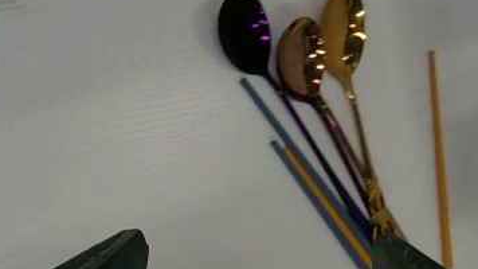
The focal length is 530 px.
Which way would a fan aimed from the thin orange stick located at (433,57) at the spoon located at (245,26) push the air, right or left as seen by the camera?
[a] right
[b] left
[b]
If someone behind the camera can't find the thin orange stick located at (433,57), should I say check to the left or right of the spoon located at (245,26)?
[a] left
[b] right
[b]
